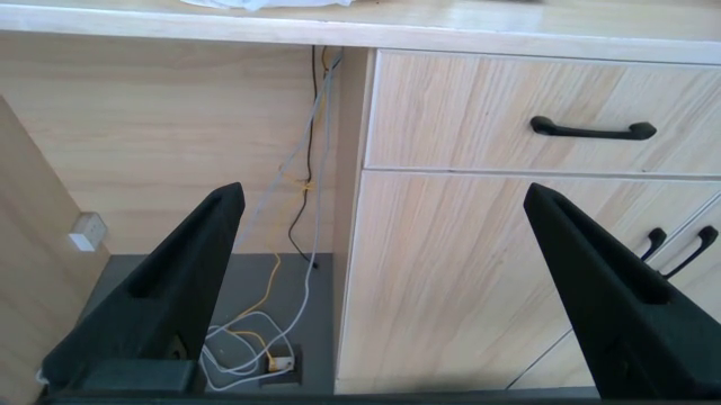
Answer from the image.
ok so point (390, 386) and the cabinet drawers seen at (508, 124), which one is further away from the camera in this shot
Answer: Point (390, 386).
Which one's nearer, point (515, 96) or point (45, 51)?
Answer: Point (515, 96).
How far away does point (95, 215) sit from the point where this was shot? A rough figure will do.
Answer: 109 centimeters.
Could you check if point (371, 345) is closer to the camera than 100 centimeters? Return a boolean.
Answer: True
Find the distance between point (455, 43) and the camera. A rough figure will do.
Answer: 29 centimeters.
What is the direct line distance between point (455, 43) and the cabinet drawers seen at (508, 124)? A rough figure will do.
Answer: 10 centimeters.
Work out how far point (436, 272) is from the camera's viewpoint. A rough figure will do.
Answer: 54 centimeters.
